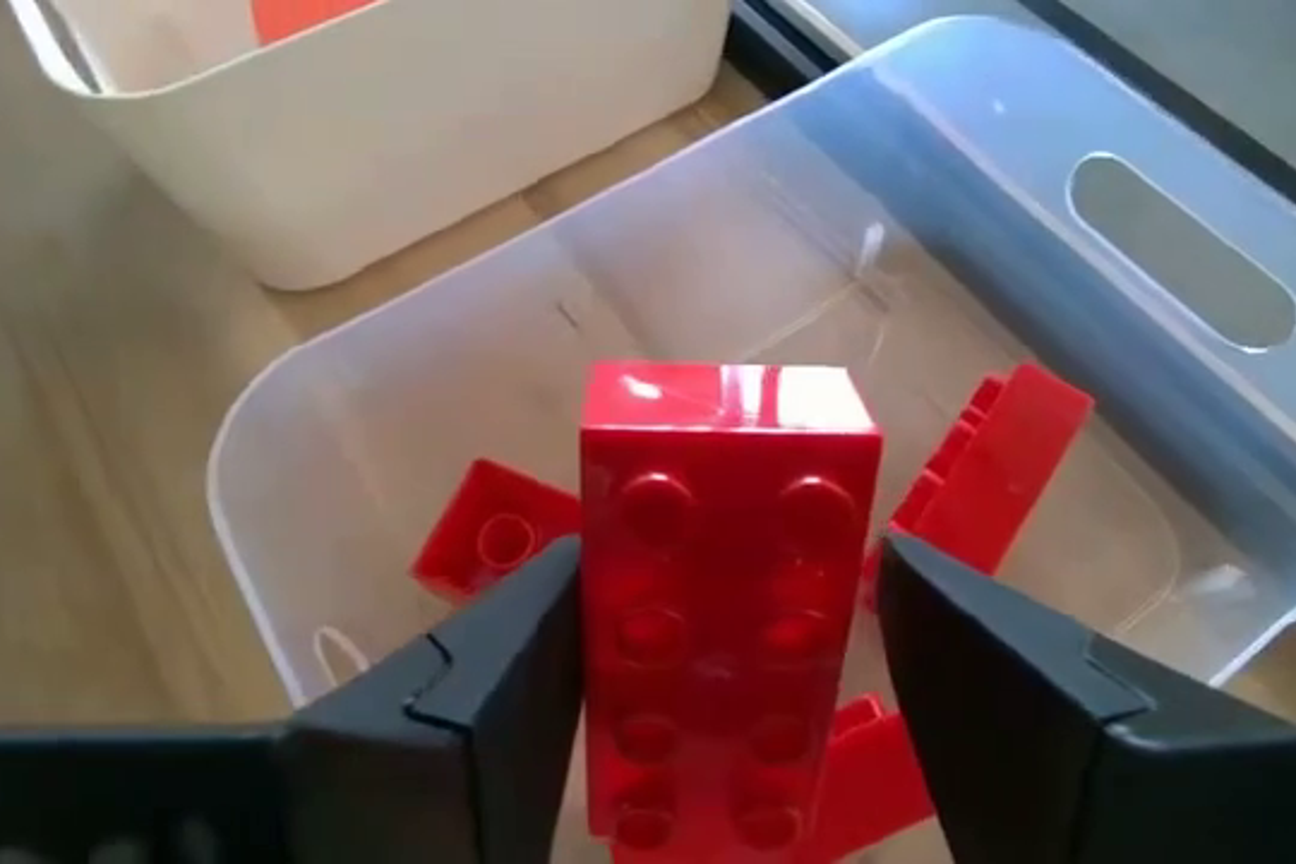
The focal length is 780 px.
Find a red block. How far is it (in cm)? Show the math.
Position in the image: (723, 598)
Opposite edges: (584, 613), (853, 613)
Size in the image = 853 - 584 = 269 px
Physical size ≈ 3.1 cm
Distance from the camera = focal length · physical size / size in the image = 780 · 3.1 / 269 = 9.0 cm
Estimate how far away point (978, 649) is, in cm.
7.7
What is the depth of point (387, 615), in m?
0.20
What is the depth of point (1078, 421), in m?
0.18
